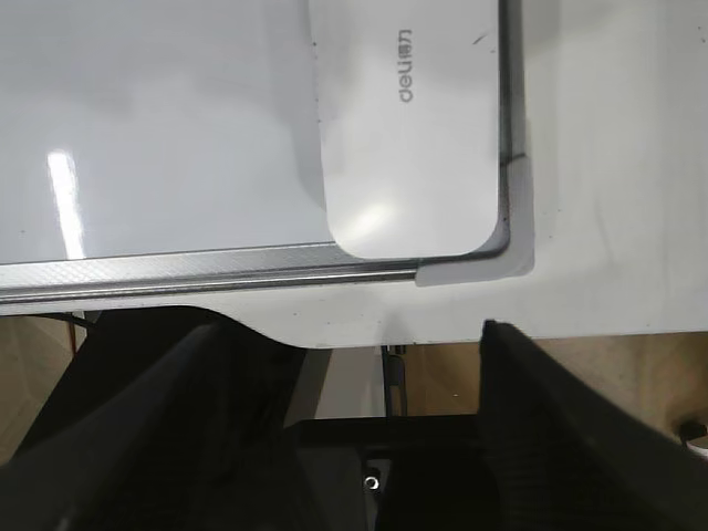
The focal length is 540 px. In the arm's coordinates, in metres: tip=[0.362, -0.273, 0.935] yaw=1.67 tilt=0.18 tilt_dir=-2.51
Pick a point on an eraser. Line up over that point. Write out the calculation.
Eraser: at (409, 122)
Spot straight below the gripper: (367, 256)
Error right in the image ≈ 0.014 m
Error up in the image ≈ 0.049 m
Image right, in the arm's axes = (cos(yaw), sin(yaw)) = (cos(1.67), sin(1.67)) = (-0.099, 0.995)
Image up, in the arm's axes = (-sin(yaw), cos(yaw)) = (-0.995, -0.099)
Move = error right × image right + error up × image up = 0.014 × (-0.099, 0.995) + 0.049 × (-0.995, -0.099) = (-0.050, 0.009) m
New position = tip + move = (0.362, -0.273) + (-0.050, 0.009) = (0.312, -0.264) m
Length of the move = √((-0.050)² + 0.009²) = 0.051 m
Lined up to begin with (within 0.02 m)? 0.051 ≥ 0.02, so no
